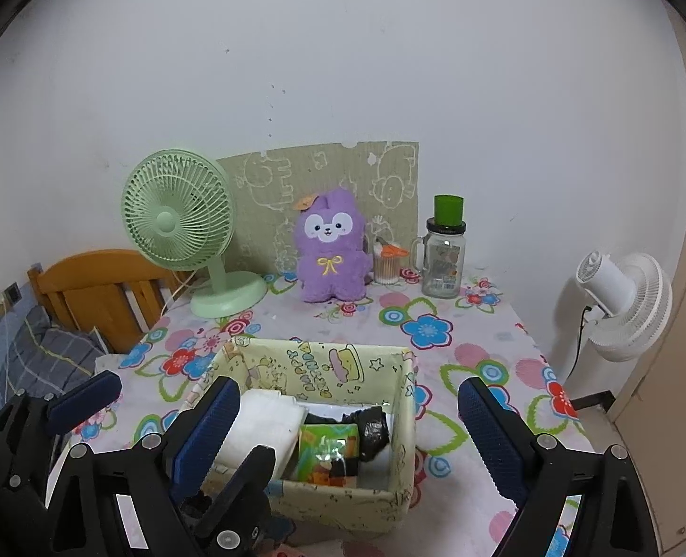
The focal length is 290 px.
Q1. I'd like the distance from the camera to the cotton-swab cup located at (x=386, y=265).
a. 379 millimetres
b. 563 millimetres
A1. b

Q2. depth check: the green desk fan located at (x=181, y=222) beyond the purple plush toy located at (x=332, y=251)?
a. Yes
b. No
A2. b

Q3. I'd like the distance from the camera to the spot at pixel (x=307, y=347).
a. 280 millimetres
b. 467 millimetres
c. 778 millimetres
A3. a

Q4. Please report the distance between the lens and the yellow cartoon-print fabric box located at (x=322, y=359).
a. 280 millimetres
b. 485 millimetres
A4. a

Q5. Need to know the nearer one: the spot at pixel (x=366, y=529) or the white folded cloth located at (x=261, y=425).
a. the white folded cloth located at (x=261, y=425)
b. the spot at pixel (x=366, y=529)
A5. b

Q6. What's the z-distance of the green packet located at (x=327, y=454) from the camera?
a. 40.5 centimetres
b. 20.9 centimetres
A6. b

